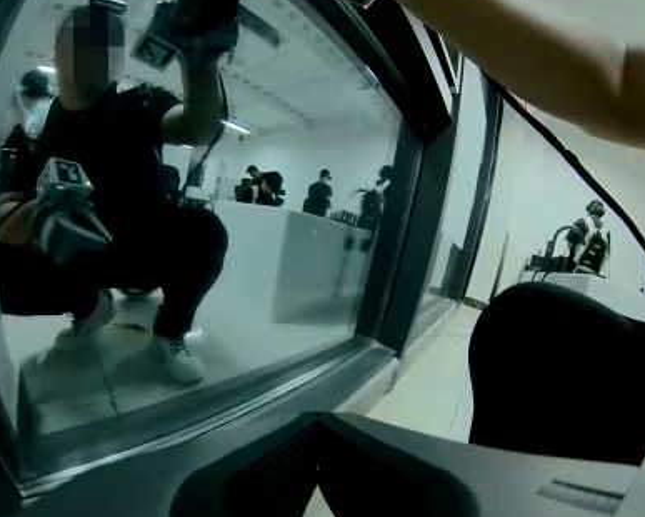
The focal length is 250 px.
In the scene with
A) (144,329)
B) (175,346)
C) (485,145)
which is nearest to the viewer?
(175,346)

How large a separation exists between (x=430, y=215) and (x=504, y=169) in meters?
2.896

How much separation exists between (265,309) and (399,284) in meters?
0.705

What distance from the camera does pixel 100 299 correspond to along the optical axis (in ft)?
2.389

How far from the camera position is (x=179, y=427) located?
0.324 meters

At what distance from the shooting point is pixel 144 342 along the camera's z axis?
808mm

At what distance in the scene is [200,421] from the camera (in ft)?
1.160

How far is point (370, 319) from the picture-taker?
851mm

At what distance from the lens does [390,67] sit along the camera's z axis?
20.99 inches

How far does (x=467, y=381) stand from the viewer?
98.4cm

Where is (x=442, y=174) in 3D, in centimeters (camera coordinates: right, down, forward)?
(36.7, -26.7, 73.0)

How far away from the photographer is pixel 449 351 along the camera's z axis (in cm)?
130.7

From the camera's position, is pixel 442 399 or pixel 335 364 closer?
pixel 335 364

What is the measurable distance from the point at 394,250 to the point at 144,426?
2.566 feet

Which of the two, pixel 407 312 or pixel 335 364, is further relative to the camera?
pixel 407 312

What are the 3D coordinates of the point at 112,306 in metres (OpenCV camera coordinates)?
(-0.802, 0.158, 0.783)

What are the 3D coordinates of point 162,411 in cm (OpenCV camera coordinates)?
(-28.5, 26.1, 34.7)

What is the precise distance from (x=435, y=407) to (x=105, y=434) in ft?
3.095

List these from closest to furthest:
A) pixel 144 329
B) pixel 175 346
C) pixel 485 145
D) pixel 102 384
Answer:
pixel 102 384
pixel 175 346
pixel 144 329
pixel 485 145

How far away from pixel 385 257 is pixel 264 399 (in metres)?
0.568

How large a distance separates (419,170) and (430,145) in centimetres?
8.8

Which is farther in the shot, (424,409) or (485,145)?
(485,145)

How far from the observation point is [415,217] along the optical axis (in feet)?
2.542
